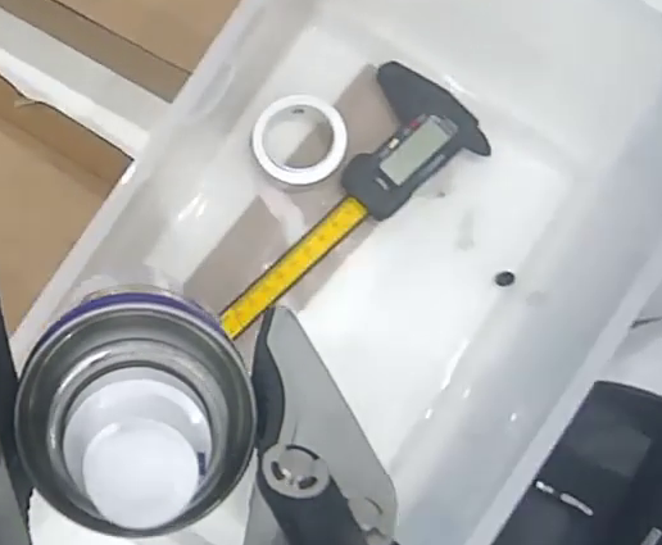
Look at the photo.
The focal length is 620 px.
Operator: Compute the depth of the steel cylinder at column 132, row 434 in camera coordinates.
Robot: 0.09 m.
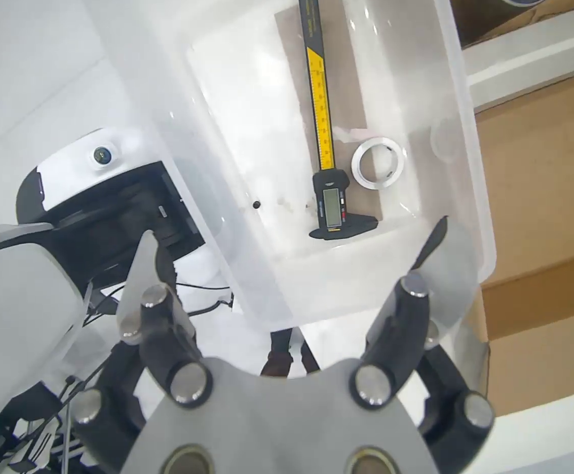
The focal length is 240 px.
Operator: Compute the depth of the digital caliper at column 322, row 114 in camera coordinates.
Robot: 0.22 m.
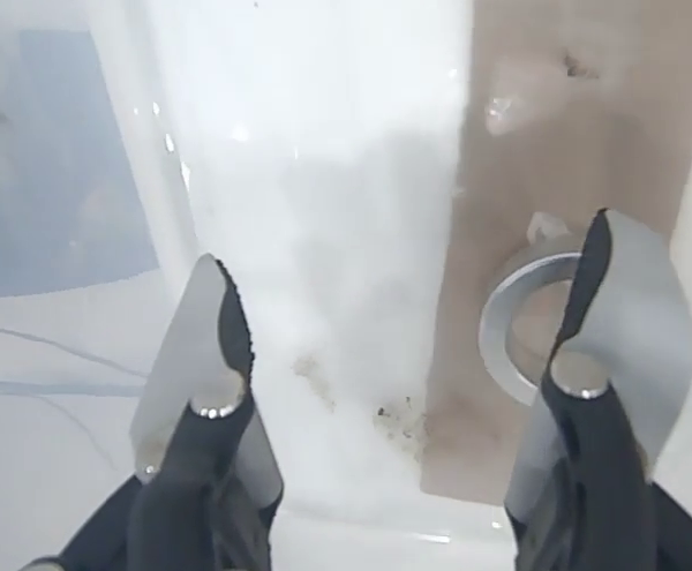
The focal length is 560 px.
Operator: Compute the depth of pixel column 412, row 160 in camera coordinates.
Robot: 0.15 m.
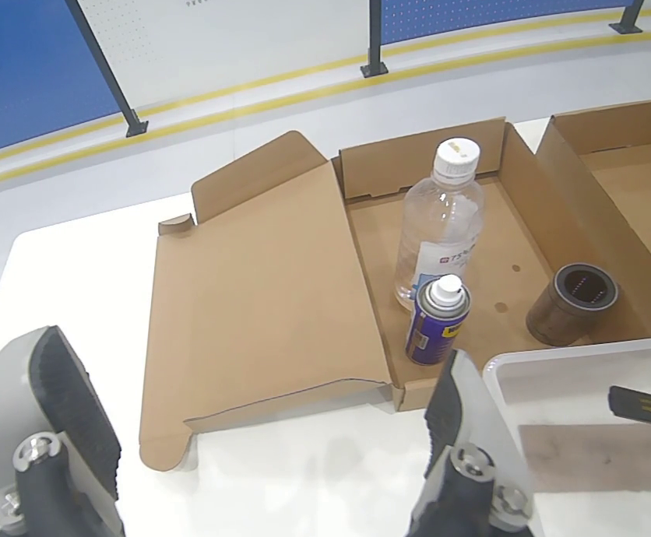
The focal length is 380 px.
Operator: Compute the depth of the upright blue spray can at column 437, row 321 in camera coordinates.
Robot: 0.33 m.
